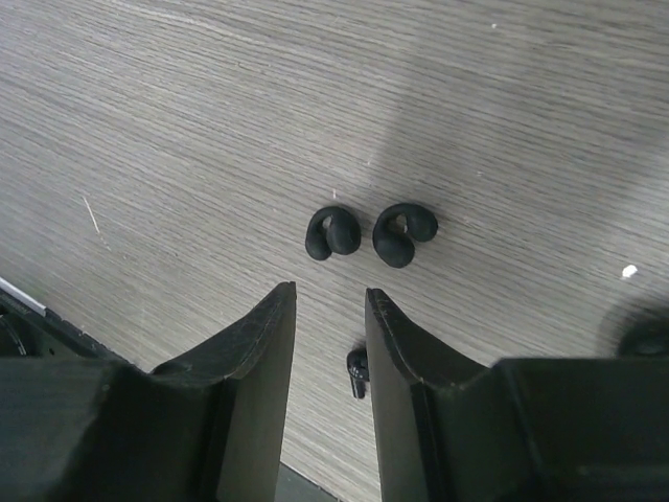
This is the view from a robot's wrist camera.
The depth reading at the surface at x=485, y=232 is 0.157 metres.
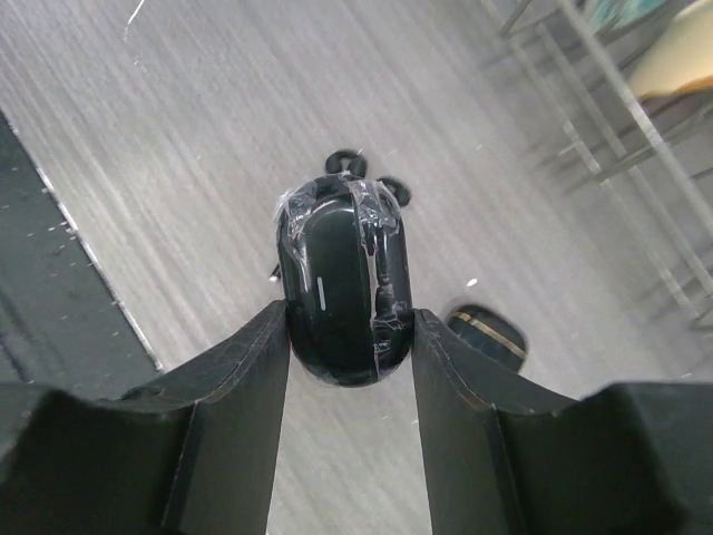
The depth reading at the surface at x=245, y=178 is 0.272 metres.
